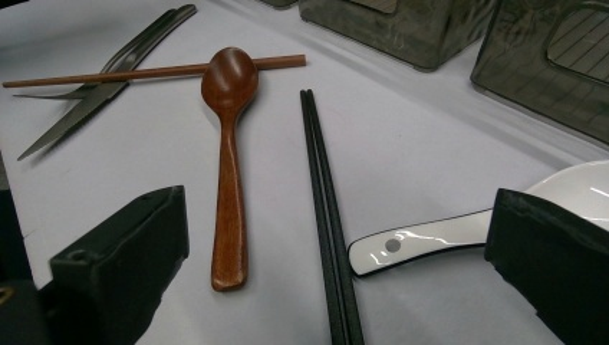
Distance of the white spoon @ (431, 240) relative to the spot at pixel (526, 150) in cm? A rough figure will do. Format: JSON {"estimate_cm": 9}
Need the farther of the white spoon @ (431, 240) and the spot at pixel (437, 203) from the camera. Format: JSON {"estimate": "spot at pixel (437, 203)"}
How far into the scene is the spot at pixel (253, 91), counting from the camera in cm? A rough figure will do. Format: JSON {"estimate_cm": 22}
